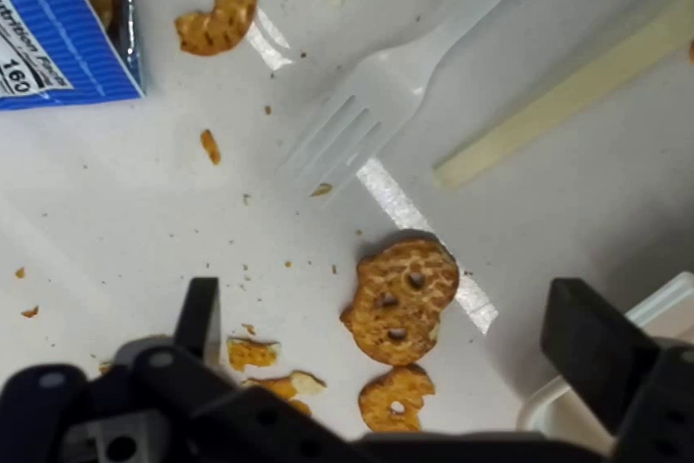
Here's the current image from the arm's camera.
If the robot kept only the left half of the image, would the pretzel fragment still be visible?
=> Yes
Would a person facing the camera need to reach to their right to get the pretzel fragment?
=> Yes
